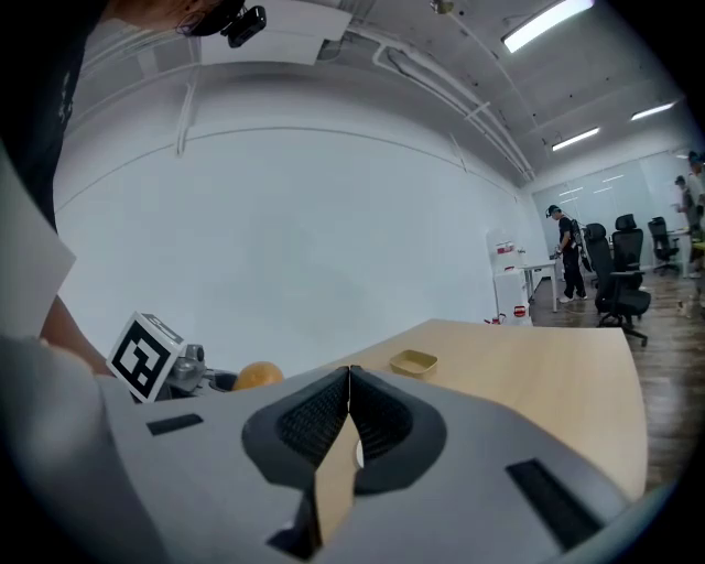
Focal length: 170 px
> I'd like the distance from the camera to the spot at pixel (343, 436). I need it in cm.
30.2
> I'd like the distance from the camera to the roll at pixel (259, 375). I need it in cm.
16.0
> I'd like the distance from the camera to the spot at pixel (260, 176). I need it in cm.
65.4
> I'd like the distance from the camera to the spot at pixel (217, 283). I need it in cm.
56.7
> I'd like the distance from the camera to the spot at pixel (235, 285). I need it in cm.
59.6
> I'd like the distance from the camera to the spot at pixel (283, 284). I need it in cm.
67.8
